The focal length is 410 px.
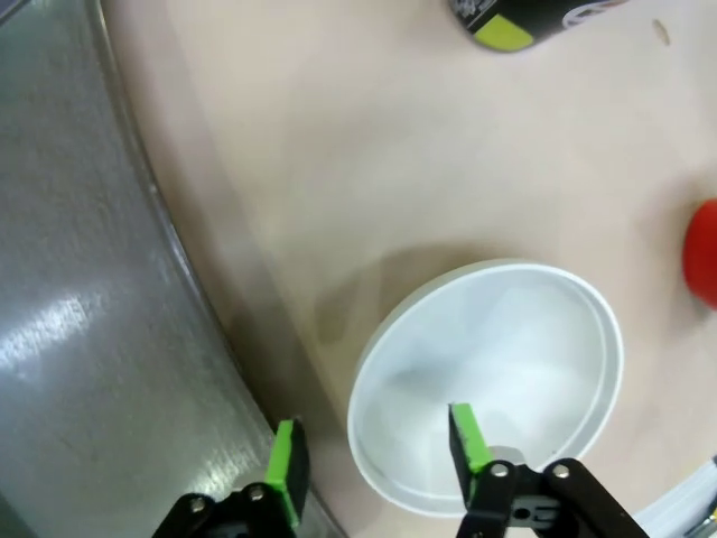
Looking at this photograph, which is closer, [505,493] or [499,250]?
[505,493]

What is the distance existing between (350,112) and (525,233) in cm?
9.9

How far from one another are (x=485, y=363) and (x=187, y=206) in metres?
0.146

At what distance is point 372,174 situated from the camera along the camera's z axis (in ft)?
0.524

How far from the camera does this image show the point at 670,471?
257 millimetres

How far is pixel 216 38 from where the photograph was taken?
0.133 m

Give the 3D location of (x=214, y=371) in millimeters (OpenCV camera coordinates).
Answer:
(-60, 41, 170)

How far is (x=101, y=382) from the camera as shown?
0.526ft

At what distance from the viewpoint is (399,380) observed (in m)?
0.172

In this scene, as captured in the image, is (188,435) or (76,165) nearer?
(76,165)

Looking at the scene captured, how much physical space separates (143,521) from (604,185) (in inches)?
12.54

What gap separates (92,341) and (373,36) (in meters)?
0.176

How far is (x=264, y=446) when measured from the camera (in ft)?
0.610

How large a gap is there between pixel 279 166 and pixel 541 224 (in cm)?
12.4

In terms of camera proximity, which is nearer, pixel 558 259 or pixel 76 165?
pixel 76 165

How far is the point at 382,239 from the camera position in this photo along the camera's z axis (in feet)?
0.553

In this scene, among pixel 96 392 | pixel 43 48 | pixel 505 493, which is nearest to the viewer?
pixel 505 493

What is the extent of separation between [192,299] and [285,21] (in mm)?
118

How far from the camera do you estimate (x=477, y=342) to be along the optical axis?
0.567 feet

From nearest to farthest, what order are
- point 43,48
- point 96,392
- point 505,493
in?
point 505,493 → point 43,48 → point 96,392

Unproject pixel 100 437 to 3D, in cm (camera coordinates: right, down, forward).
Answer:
(-12.6, 8.1, 16.8)

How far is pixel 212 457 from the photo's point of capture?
182 millimetres

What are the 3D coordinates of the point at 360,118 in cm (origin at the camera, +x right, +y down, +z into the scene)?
(0.4, -6.3, 15.2)
